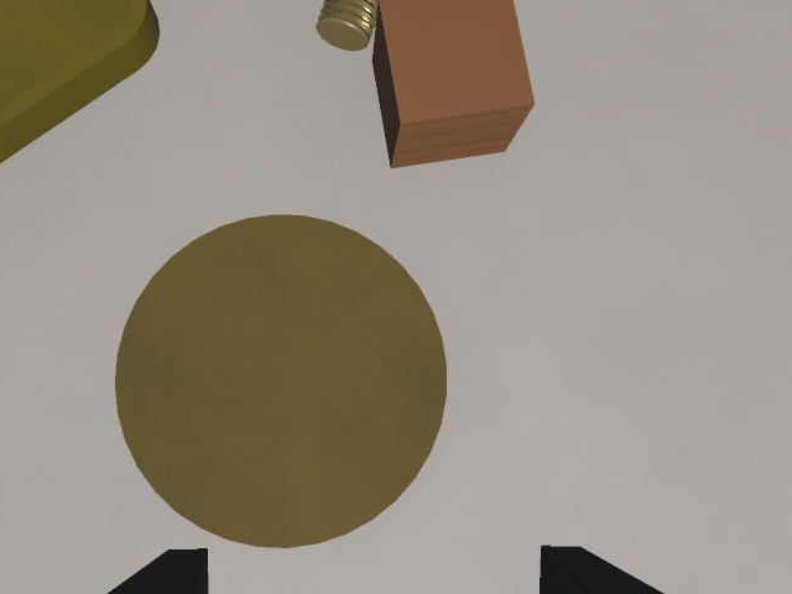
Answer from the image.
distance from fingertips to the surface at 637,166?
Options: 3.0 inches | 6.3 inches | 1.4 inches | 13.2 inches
6.3 inches
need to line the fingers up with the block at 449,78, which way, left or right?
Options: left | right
right
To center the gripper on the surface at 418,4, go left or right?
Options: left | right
right
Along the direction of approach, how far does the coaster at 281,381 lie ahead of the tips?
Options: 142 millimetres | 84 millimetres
84 millimetres
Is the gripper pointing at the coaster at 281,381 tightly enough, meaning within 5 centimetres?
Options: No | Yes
Yes
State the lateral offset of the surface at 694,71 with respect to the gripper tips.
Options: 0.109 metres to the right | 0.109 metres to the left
0.109 metres to the right
